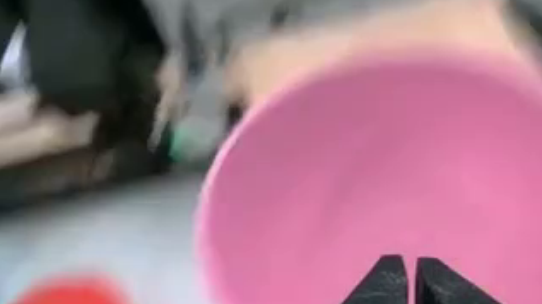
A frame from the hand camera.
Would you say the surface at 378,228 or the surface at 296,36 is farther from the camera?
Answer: The surface at 296,36 lies farther out.
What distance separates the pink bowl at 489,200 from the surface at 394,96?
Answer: Somewhere around 0.061 m.
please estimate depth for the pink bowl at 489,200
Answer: I'd estimate 0.226 m.
